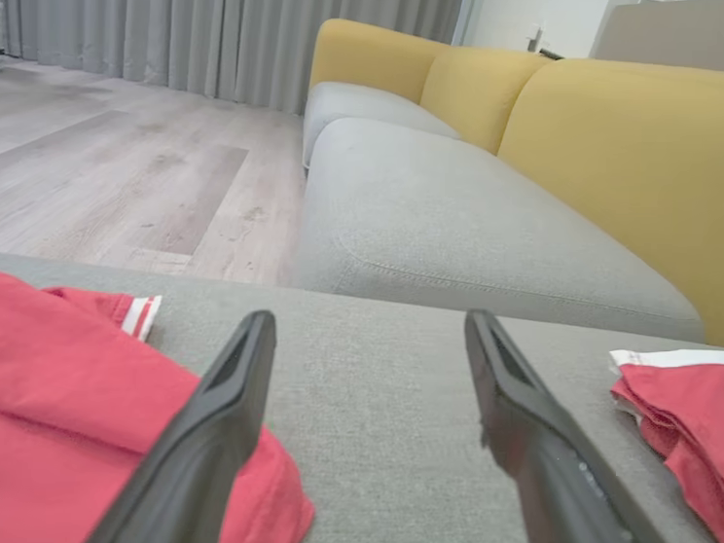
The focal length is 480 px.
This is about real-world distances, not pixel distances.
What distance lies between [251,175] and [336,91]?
591mm

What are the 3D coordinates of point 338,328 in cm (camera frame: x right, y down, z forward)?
(-1.6, 4.0, 33.2)

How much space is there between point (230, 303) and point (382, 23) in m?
3.410

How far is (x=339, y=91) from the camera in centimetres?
215.2

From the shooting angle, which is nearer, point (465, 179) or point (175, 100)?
point (465, 179)

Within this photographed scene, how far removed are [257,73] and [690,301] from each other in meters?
3.186

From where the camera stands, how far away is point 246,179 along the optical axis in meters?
1.830

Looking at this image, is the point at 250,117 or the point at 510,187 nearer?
the point at 510,187

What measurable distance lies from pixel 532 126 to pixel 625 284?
34.95 inches

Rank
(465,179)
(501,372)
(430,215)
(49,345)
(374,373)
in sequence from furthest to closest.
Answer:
(465,179) → (430,215) → (374,373) → (49,345) → (501,372)

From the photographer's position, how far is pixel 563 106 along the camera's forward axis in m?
1.257

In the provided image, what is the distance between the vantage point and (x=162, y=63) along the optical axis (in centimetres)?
321.6

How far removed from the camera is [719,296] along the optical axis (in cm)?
70.5

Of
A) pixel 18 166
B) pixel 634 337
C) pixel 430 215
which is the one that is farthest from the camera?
pixel 18 166

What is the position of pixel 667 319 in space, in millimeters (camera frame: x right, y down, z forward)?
(421, 66, 642)

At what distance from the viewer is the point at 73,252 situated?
107.2 centimetres

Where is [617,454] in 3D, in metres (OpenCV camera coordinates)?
(0.143, 0.103, 0.259)

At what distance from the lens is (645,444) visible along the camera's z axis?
0.897ft

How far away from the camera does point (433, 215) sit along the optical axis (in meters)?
0.687

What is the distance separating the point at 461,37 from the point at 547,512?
3525mm

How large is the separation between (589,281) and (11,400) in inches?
24.86

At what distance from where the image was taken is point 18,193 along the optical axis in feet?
4.229

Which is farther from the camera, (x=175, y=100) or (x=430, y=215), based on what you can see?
(x=175, y=100)
